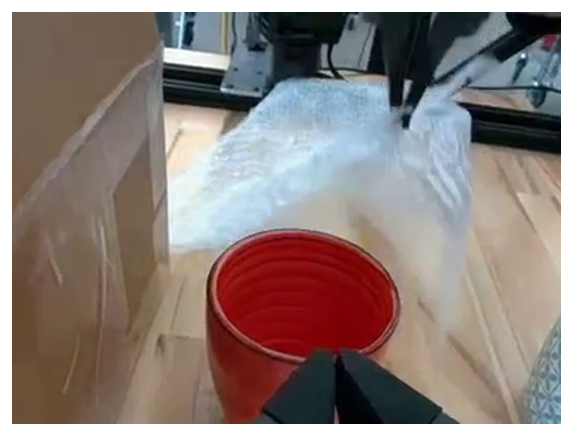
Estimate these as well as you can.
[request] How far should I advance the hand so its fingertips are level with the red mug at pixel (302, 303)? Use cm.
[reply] About 15.1 centimeters.
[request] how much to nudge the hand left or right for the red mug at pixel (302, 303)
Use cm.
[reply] Roughly 0.4 centimeters left for the red mug at pixel (302, 303).
